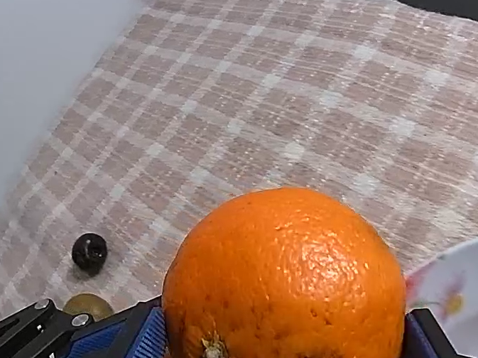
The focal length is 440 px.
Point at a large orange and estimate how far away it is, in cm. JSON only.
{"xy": [285, 293], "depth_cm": 9.7}
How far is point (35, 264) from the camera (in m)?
0.292
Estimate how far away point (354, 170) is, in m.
0.223
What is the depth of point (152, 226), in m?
0.262
